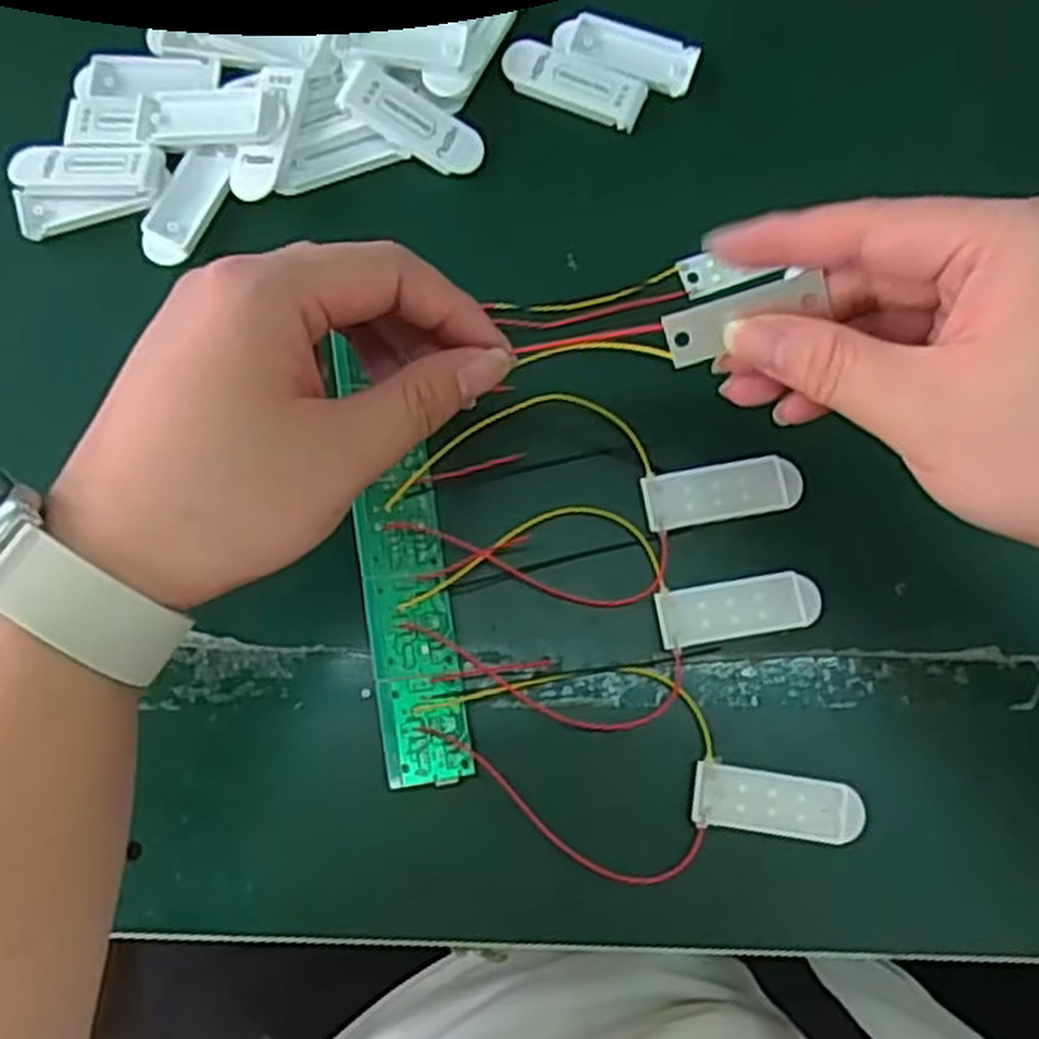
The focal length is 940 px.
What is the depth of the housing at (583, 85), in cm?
37.6
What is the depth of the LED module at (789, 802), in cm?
32.1
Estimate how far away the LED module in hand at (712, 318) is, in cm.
27.4
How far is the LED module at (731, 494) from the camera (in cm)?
34.2
